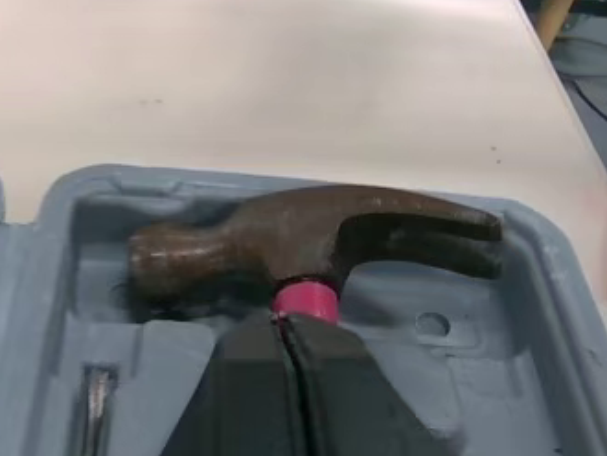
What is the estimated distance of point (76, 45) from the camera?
0.231 m

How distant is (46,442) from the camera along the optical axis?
0.397 feet

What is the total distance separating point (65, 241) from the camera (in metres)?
0.149

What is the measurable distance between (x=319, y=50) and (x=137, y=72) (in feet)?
0.204

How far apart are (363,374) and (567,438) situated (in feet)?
0.285

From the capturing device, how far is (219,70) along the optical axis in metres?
0.232

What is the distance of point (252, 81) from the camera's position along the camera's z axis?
230mm

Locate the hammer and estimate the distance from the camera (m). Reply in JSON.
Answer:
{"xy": [302, 236], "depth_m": 0.151}

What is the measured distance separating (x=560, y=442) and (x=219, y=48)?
15.9cm

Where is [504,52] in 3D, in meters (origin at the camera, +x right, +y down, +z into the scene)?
(0.069, -0.061, 0.266)

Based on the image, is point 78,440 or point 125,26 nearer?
point 78,440

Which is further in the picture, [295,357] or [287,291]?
[287,291]

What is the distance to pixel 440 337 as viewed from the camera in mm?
161

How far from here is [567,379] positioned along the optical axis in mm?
156

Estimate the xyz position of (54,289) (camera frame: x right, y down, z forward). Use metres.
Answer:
(-0.050, 0.012, 0.141)

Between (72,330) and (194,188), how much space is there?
0.044 m

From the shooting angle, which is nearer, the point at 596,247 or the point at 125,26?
the point at 596,247

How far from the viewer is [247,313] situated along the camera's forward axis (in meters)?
0.155
